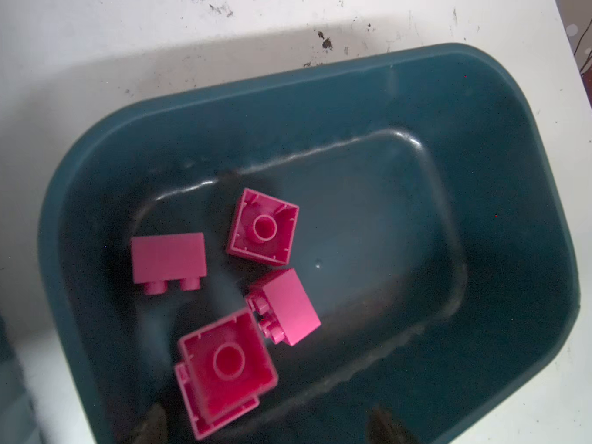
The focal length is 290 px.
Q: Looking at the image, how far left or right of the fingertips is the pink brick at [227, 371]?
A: 0.6 inches to the left
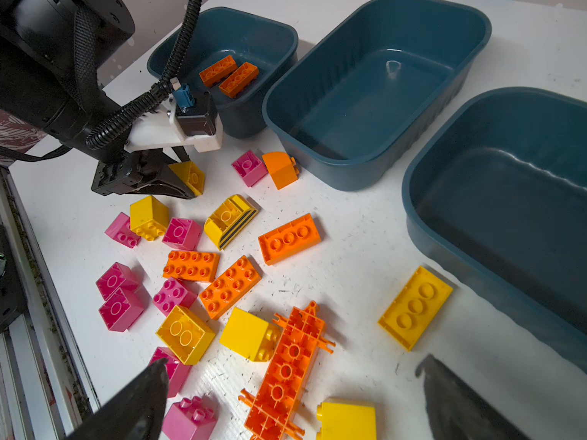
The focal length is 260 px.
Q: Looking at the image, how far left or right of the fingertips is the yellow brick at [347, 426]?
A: 1.5 inches to the right
